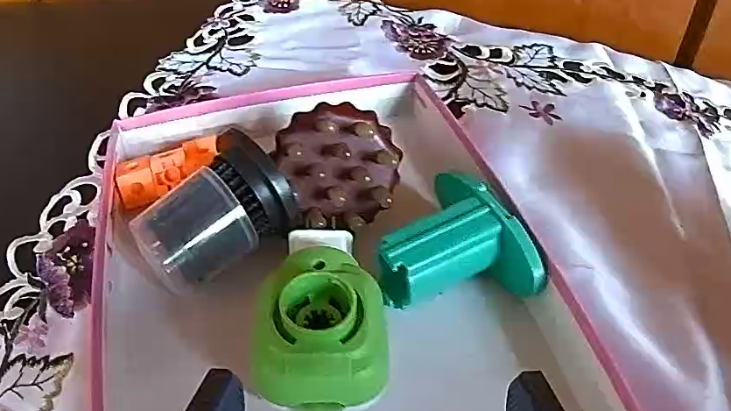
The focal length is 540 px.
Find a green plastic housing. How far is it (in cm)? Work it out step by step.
Location: (321, 327)
Edges: (252, 334), (386, 334)
Apparent size = 386 - 252 = 134 px
True size ≈ 4.8 cm
Distance from the camera = focal length × true size / apparent size = 540 × 4.8 / 134 = 19.3 cm
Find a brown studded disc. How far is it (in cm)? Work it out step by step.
Location: (340, 160)
Edges: (315, 107), (367, 222)
Apparent size = √((367 - 315)² + (222 - 107)²) = 126 px
True size ≈ 5.8 cm
Distance from the camera = focal length × true size / apparent size = 540 × 5.8 / 126 = 24.9 cm
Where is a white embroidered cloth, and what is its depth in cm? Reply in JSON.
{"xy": [666, 184], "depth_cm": 31.8}
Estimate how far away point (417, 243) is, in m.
0.219
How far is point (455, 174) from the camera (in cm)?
24.9
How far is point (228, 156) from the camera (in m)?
0.225
